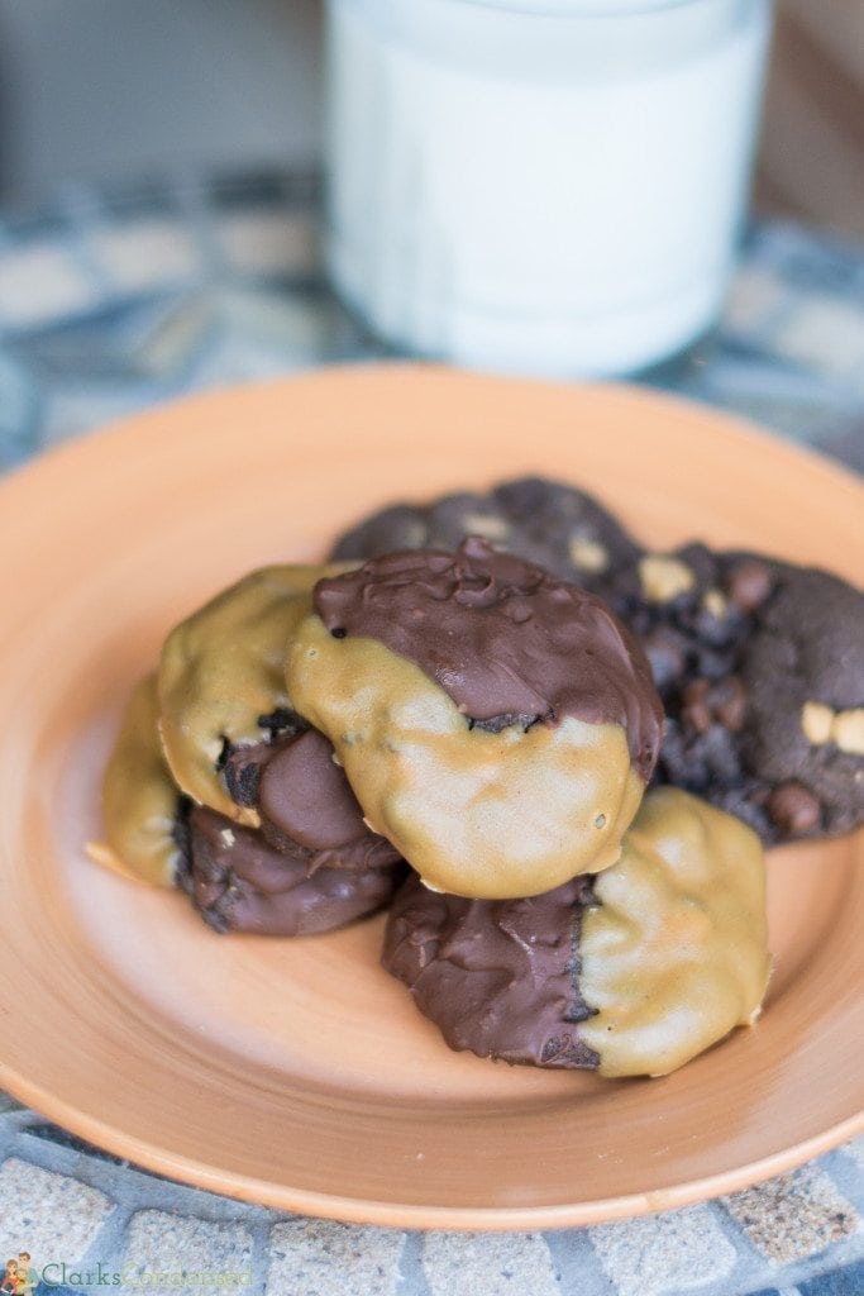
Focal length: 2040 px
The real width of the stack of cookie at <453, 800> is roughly 0.11 m.
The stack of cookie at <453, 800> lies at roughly 0.31 m from the camera.
